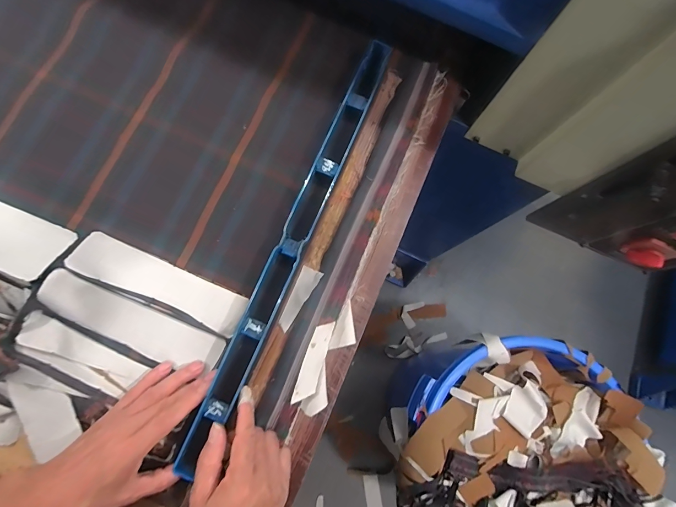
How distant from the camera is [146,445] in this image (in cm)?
33.4

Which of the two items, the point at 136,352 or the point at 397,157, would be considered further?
the point at 397,157

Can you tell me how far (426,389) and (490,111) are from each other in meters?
0.607

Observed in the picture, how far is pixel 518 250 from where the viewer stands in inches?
54.58

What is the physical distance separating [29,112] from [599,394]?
1219 mm

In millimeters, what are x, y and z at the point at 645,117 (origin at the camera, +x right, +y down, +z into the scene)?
(344, -153, 378)

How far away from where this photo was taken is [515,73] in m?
0.424

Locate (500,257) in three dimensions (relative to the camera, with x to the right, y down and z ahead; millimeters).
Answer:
(671, 17, 1394)

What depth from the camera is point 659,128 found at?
1.243ft

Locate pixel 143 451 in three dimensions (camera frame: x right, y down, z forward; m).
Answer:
(-0.192, 0.195, 0.333)

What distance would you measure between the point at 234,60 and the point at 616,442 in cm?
113.4

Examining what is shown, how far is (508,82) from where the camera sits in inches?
17.21

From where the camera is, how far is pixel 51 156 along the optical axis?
0.425 metres

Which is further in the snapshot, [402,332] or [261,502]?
[402,332]

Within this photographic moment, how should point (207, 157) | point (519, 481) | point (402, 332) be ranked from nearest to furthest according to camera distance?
point (207, 157) < point (519, 481) < point (402, 332)

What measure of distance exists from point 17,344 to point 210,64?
40.9 centimetres

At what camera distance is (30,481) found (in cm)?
31.6

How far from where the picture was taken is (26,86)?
0.441m

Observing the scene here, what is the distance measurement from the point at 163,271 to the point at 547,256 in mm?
1462

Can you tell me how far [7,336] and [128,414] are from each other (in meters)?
0.161

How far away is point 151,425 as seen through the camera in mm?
342

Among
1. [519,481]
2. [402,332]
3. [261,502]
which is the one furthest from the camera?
[402,332]
